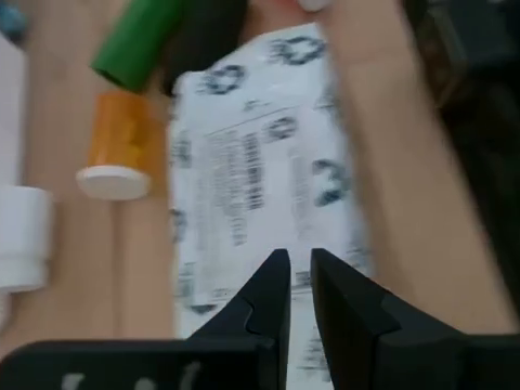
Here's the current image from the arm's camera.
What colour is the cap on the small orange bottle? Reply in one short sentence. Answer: The cap is white.
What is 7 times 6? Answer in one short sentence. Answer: Seven times six is 42.
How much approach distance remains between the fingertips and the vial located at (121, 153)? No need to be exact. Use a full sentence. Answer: Depth-wise, along the approach, the vial located at (121, 153) lies in front of the fingers by 0.13 m.
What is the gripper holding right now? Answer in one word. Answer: Nothing
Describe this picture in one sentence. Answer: A black gripper is over a white packet with dark printing on a light brown surface, with an orange bottle, a green cylindrical object and other items around it.
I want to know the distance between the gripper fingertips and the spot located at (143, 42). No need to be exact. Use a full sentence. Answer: Measured at the fingertips, my distance to the spot located at (143, 42) is 0.22 m.
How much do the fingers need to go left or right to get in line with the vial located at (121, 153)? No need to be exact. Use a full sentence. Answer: The lateral shift required before the jaws line up with the vial located at (121, 153) is 0.10 m to the left.
